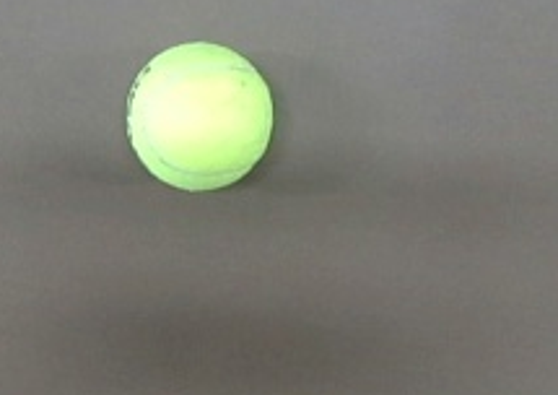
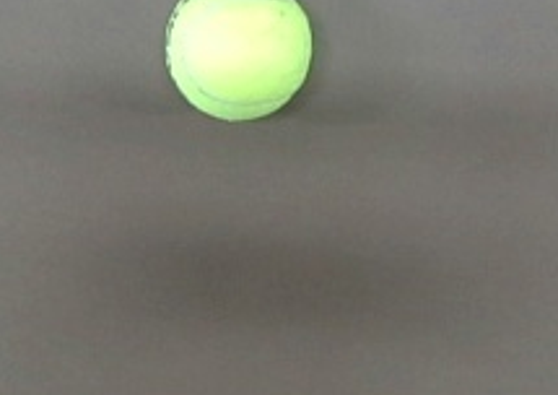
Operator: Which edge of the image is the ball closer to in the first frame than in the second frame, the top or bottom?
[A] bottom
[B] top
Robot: A
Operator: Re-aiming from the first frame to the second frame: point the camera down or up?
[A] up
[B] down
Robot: B
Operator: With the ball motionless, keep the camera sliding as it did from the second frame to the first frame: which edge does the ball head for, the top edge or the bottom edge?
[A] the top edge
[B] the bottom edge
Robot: B
